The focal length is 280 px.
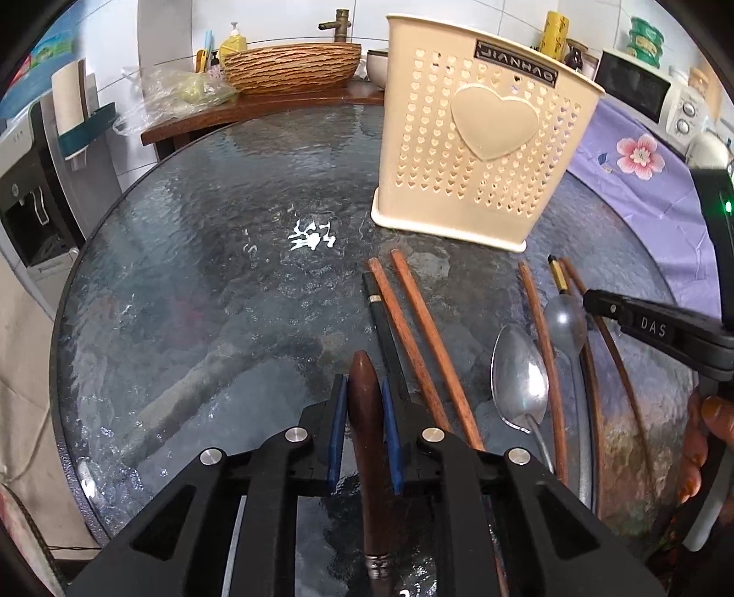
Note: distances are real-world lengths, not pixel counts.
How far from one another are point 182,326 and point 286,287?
7.1 cm

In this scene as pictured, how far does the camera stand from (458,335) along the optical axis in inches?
6.16

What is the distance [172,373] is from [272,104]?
0.634 metres

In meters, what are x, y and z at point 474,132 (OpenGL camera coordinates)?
(0.066, 0.108, -0.137)

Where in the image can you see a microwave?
(643,89)

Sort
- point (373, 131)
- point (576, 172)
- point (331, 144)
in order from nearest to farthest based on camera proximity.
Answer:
1. point (331, 144)
2. point (373, 131)
3. point (576, 172)

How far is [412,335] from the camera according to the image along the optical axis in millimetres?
149

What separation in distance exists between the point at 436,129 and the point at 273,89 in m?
0.619

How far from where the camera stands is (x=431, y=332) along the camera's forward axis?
0.147 m

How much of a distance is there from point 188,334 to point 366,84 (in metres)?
0.899

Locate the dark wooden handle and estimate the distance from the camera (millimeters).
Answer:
(367, 404), 105 millimeters

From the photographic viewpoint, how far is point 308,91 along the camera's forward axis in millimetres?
536

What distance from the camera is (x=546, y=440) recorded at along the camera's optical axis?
115 mm

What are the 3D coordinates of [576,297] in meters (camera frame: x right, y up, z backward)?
(0.175, 0.009, -0.186)

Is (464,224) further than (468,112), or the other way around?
(464,224)

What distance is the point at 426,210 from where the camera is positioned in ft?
0.640

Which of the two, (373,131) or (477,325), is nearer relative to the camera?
(477,325)

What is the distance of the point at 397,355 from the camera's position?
14.5 cm

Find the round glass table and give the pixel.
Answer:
(193, 275)

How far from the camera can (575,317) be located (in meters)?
0.151
